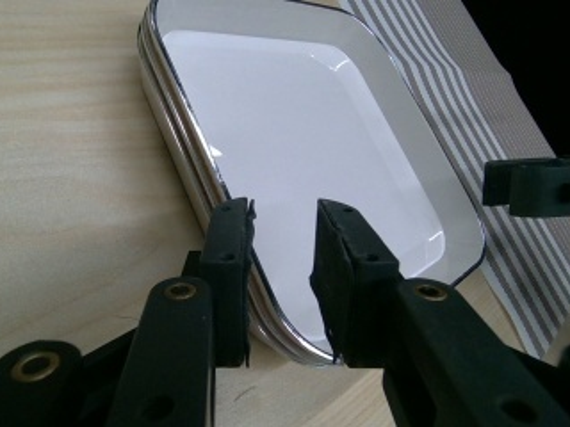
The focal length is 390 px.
(1) Which one is farther, camera-wise: the tray located at (x=301, y=114) or the spot at pixel (x=440, y=88)?
Solution: The spot at pixel (x=440, y=88) is the farther one.
(2) Tell me the distance between the spot at pixel (x=127, y=77) and the tray located at (x=301, y=114).
Solution: Around 3.5 inches, point to point.
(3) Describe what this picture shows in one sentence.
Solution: A black robotic gripper is positioned over a stack of white trays with dark rims, which sits on a light wooden surface beside a striped cloth.
(4) How far back from the lens is the spot at pixel (x=244, y=210)?
Solution: Maybe 3.7 inches.
(5) Estimate the distance between the camera and the spot at pixel (x=127, y=77).
Solution: Somewhere near 5.8 inches.
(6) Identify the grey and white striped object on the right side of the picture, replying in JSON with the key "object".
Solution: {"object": "cloth"}
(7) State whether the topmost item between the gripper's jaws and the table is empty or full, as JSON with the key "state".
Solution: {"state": "empty"}
